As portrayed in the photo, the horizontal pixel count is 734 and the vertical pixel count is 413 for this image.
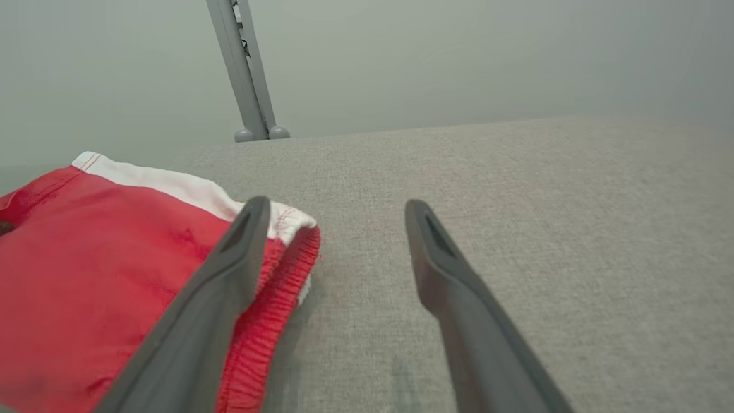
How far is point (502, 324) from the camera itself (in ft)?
0.236

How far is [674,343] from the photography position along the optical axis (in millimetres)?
159

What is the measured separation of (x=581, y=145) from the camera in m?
0.297

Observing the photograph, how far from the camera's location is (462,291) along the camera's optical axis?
79 mm

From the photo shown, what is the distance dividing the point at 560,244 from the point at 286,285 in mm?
157

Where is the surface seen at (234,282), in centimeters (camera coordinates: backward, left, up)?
(-7.8, 3.1, -1.7)

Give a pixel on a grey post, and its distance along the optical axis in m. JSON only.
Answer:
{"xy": [236, 45], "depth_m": 0.548}

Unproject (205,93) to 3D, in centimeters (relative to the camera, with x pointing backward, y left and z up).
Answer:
(-59.3, 29.5, 20.6)

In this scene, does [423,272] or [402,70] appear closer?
[423,272]

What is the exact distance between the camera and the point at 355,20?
521 mm

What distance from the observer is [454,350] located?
75 millimetres

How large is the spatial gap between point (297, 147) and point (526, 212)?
0.210m

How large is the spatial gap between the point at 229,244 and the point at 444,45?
21.91 inches

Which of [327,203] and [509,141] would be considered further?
[509,141]

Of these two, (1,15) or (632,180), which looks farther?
(1,15)

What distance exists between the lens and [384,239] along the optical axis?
8.42 inches

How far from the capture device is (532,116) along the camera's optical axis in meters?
0.621

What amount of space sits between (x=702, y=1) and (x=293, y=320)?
0.720m
